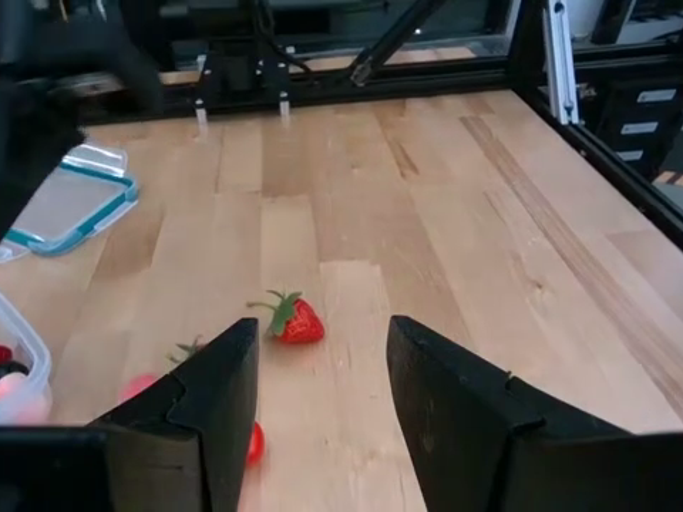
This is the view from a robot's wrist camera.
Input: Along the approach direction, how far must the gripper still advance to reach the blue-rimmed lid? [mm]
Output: 359 mm
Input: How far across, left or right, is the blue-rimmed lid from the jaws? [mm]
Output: Left by 208 mm
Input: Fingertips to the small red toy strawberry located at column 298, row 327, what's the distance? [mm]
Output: 195 mm
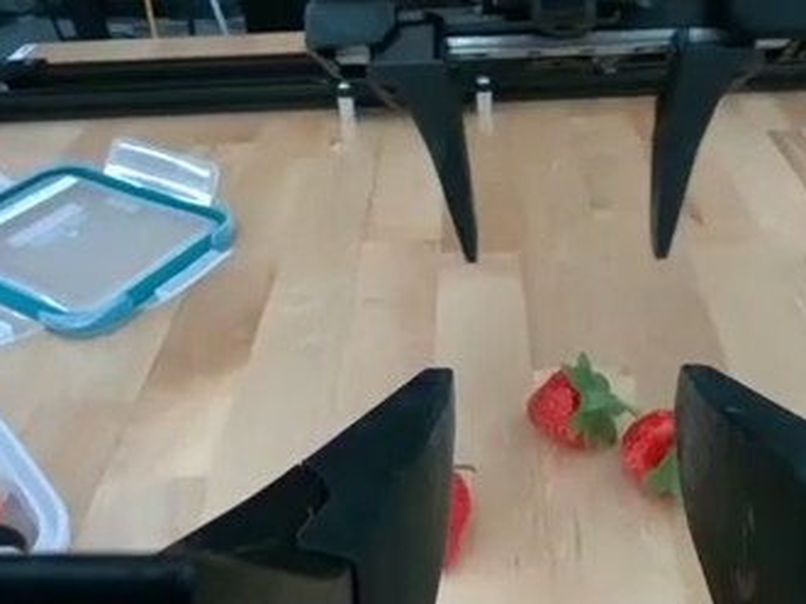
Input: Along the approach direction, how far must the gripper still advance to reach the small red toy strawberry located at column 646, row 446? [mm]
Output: 171 mm
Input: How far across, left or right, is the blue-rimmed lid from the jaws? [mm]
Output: Left by 255 mm
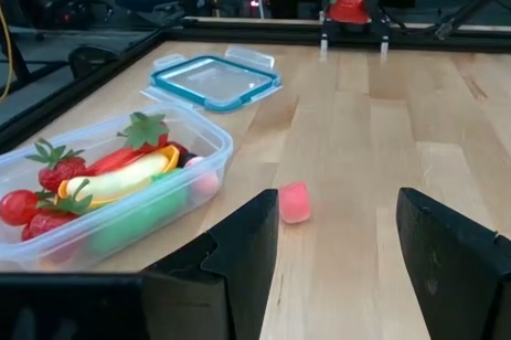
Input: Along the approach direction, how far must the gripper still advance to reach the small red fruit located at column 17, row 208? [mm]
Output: 116 mm
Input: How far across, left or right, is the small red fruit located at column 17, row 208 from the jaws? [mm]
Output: Left by 207 mm
